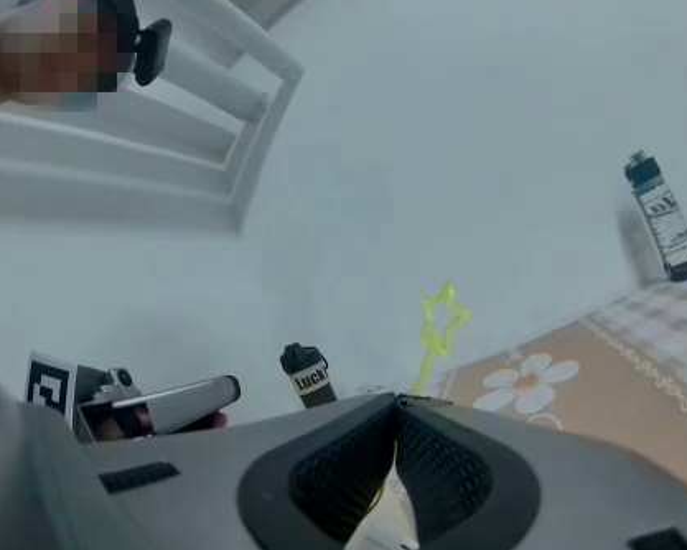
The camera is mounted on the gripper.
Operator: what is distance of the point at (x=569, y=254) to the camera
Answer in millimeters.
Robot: 398 mm
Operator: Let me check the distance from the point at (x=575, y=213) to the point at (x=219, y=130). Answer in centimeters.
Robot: 128.8 cm
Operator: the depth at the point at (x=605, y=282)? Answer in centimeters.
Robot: 35.2 cm
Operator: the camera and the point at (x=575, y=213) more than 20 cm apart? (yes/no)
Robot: yes
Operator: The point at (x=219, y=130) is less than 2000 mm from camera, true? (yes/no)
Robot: yes
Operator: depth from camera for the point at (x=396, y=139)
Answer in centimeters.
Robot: 61.2 cm
